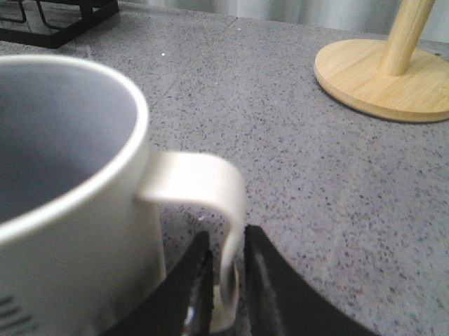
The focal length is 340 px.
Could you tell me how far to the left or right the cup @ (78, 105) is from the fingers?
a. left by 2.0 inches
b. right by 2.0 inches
a
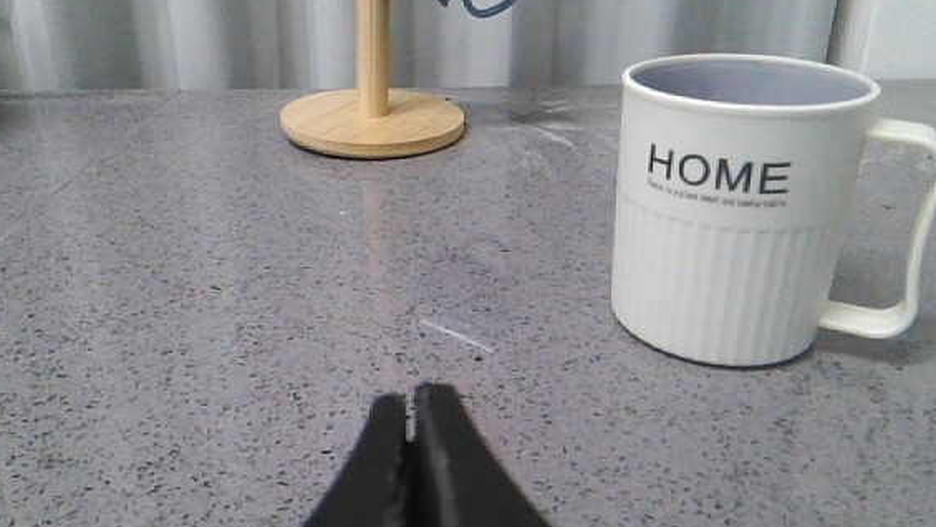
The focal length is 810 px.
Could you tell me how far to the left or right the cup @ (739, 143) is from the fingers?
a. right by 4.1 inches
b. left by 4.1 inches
a
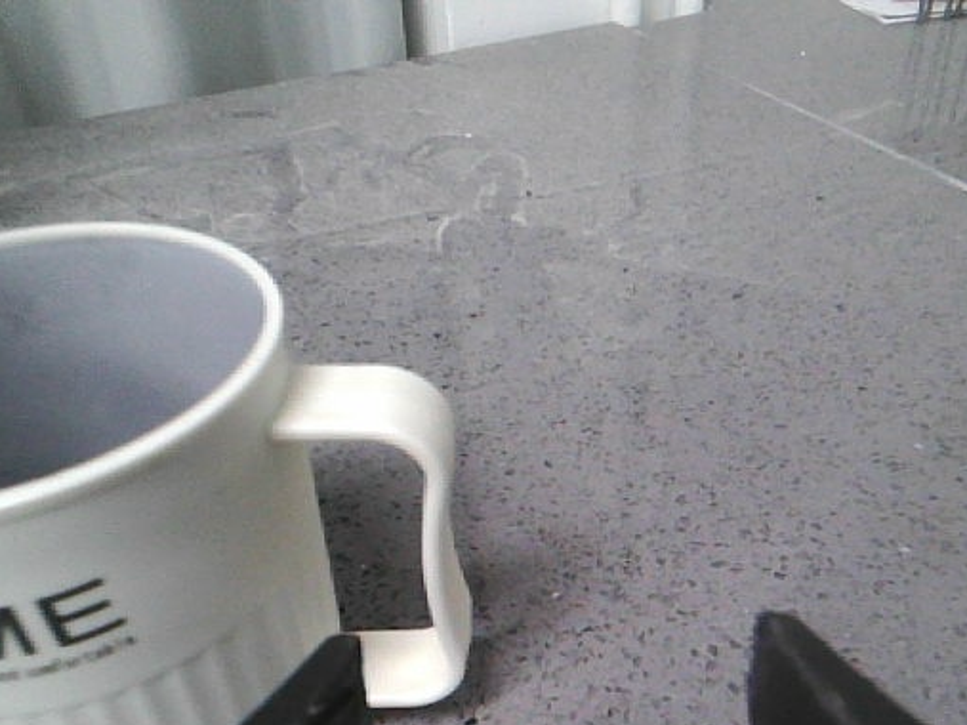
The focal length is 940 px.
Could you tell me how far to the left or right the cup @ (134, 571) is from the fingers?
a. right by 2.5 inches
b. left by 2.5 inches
b
